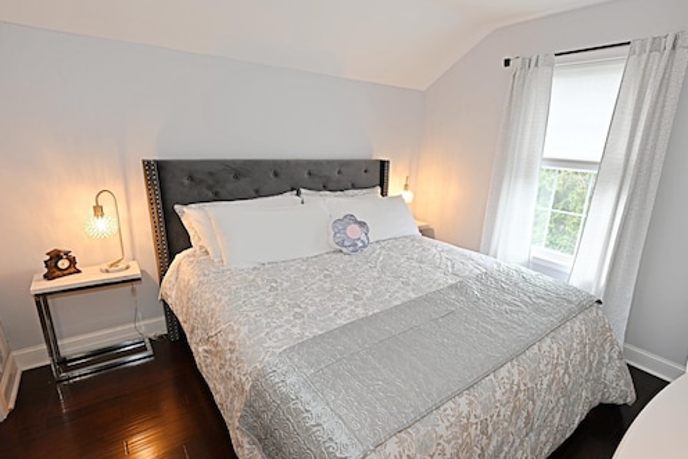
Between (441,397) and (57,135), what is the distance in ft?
7.99

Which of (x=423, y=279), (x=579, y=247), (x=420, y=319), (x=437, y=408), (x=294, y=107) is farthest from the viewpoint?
(x=294, y=107)

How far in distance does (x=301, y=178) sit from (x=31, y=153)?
5.16ft

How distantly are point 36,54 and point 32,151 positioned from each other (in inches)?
19.7

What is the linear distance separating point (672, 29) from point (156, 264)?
350 cm

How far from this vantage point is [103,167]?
237 cm

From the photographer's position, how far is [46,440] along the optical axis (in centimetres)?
181

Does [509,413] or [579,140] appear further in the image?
[579,140]

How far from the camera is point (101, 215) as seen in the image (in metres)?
2.28

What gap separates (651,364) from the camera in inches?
86.9

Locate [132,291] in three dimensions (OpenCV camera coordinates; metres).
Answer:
(-1.41, 0.43, 2.61)

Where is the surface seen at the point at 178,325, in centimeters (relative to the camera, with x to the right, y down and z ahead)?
(-113, 67, 263)

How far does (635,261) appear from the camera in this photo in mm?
2149

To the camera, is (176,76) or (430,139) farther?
(430,139)

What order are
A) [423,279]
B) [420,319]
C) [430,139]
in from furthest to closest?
[430,139] → [423,279] → [420,319]

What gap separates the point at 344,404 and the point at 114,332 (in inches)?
84.3

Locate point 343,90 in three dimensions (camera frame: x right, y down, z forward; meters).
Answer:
(0.02, -1.14, 3.12)

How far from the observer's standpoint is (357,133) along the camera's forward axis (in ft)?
10.8

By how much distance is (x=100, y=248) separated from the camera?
2.45 meters

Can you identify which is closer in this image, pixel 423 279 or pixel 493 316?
pixel 493 316

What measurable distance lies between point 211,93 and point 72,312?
1.64 m

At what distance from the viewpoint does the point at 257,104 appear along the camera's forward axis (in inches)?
108

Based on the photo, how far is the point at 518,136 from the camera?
2.75 m
